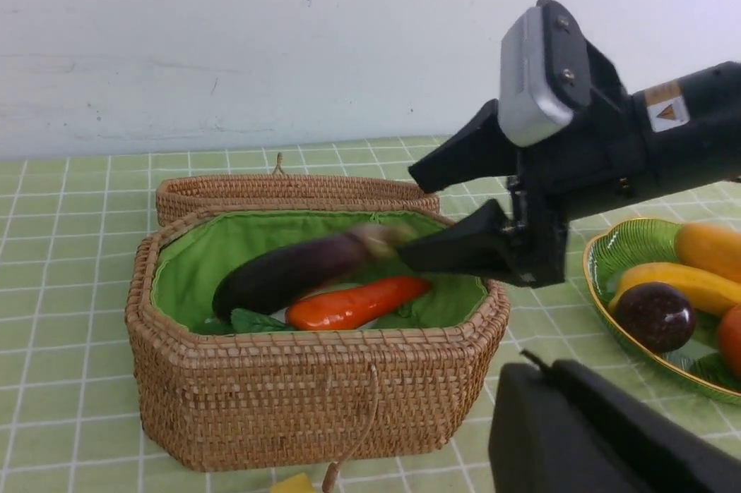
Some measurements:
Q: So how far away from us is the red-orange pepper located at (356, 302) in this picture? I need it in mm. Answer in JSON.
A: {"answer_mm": 512}
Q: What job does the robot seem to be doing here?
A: Moving produce into or out of a container
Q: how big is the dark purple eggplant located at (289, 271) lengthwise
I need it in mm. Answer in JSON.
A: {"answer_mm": 163}
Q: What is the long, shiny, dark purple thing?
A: An eggplant
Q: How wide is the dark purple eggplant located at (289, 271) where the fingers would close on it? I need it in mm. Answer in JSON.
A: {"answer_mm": 39}
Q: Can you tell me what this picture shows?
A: A black robot gripper reaches toward a green-lined wicker basket holding vegetables on a tiled surface, with a green dish of produce to the right.
